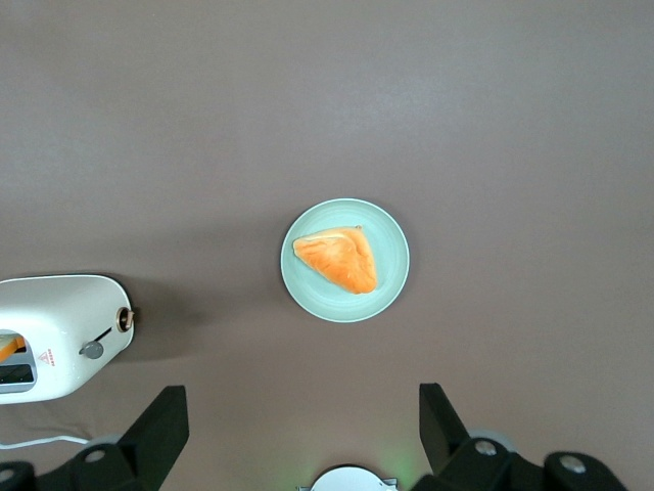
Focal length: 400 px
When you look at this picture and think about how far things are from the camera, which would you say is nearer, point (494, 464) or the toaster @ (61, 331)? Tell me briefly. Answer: Point (494, 464).
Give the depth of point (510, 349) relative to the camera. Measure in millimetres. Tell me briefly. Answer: It's roughly 674 mm from the lens.
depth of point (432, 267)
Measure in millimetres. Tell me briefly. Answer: It's 641 mm away.
